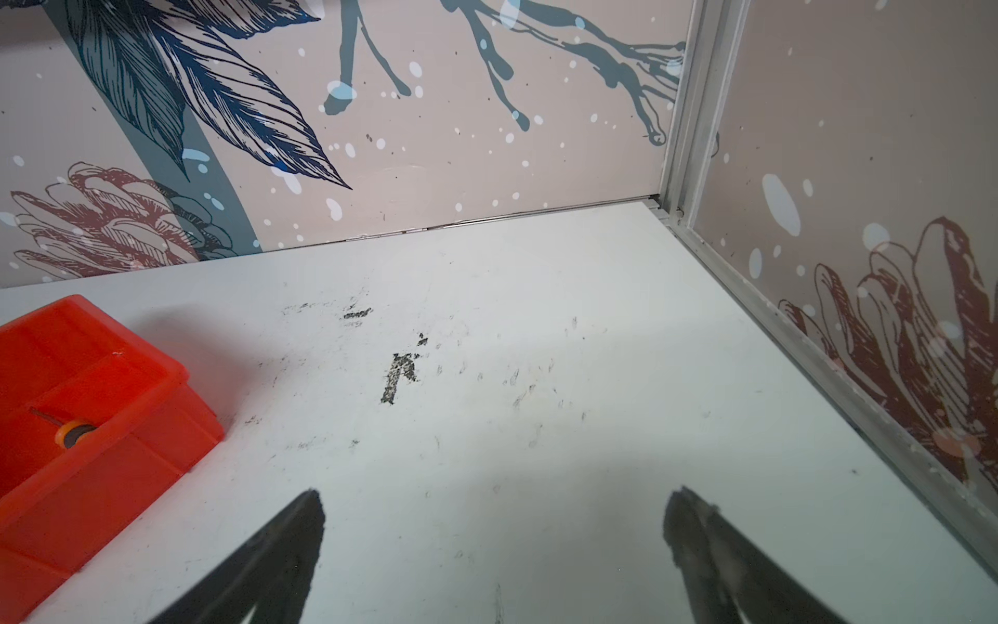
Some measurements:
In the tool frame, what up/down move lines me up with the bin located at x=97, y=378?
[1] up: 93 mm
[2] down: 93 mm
[2] down: 93 mm
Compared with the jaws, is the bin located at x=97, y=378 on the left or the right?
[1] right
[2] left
[2] left
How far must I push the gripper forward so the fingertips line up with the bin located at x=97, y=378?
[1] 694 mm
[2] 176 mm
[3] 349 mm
[2] 176 mm
